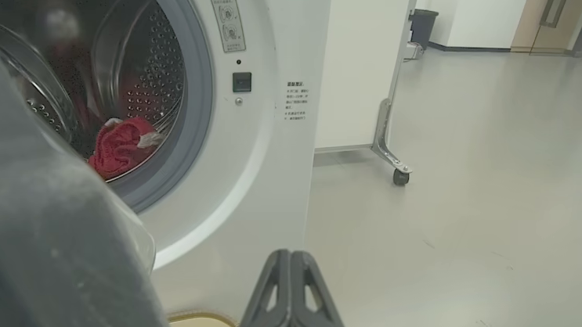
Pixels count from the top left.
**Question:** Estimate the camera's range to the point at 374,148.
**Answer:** 1329 millimetres.

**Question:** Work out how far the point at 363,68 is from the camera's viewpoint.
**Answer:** 1176 millimetres.

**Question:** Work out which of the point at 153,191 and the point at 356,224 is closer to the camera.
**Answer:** The point at 153,191.

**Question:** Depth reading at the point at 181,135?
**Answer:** 432 millimetres.

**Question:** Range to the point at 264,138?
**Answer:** 464 millimetres.

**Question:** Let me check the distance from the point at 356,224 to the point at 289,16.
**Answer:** 834 millimetres.

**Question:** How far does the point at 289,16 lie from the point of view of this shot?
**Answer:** 407 millimetres.

